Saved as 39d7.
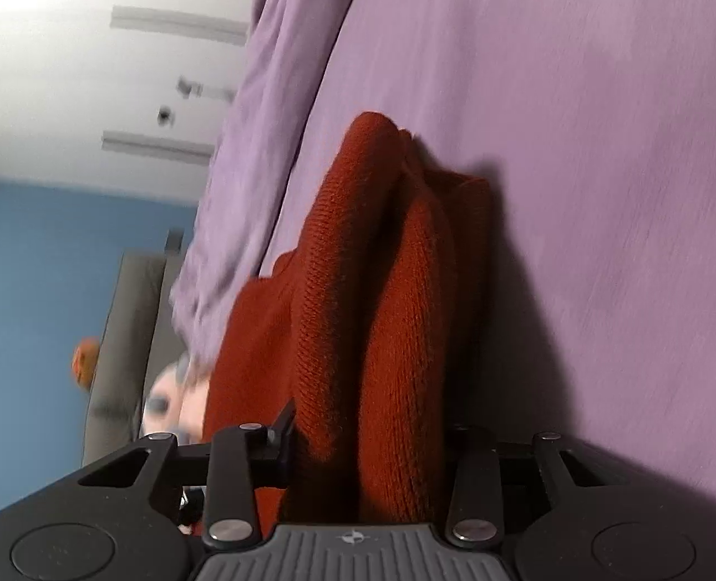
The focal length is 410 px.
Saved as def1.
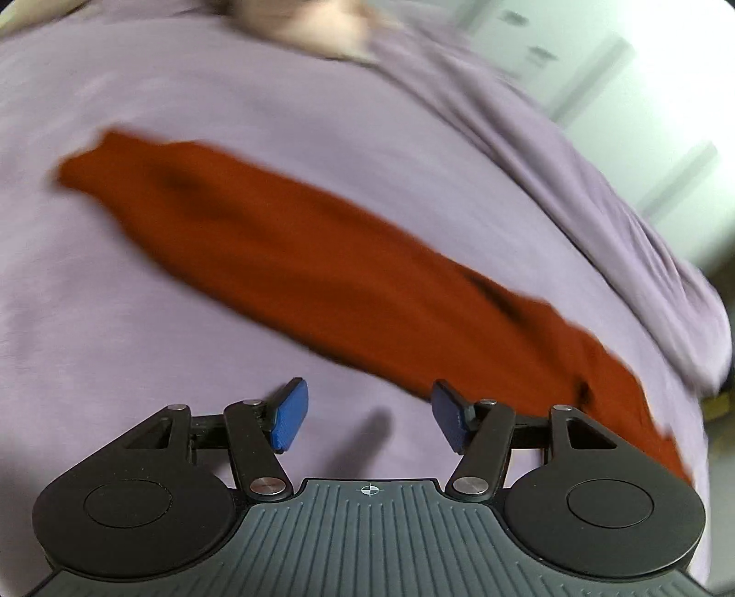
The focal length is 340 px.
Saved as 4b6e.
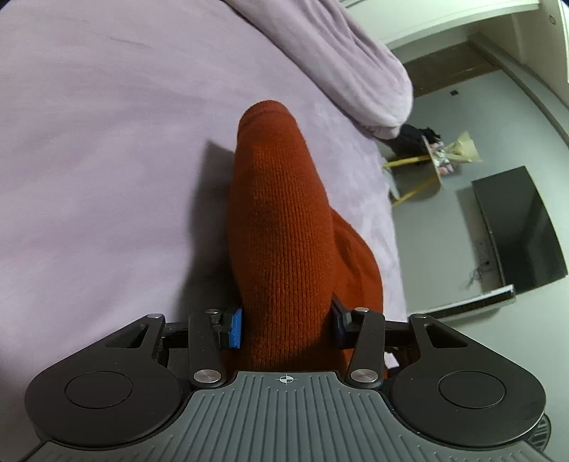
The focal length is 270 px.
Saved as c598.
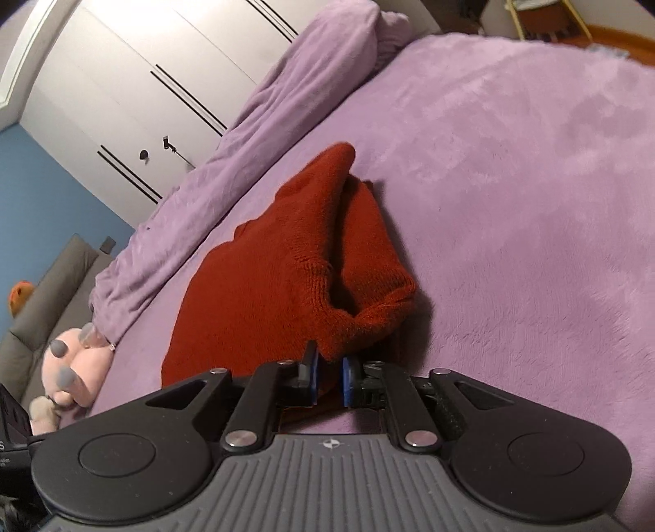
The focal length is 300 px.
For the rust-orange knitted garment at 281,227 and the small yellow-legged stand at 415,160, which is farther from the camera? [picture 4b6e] The small yellow-legged stand
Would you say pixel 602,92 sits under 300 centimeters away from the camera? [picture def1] Yes
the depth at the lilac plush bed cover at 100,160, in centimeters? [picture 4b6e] 14.9 centimeters
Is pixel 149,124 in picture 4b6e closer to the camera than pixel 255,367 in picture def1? No
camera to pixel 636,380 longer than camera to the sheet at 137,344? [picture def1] Yes
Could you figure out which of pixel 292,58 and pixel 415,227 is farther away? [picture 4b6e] Pixel 415,227
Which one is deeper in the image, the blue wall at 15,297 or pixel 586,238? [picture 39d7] The blue wall at 15,297
